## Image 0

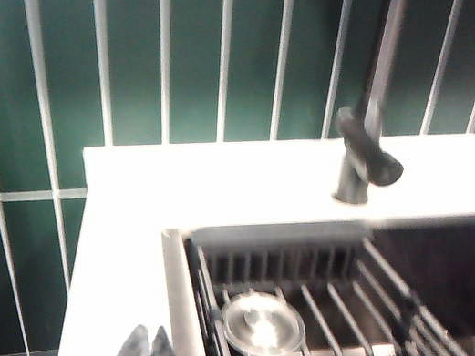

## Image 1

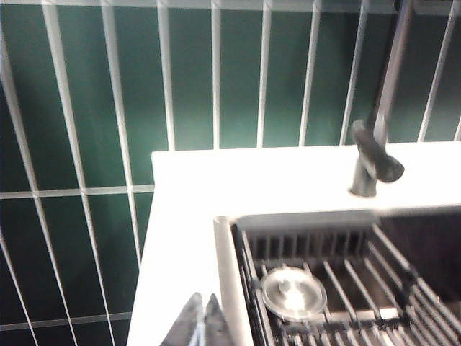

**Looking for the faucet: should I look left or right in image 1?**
right

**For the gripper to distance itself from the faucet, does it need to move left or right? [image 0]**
left

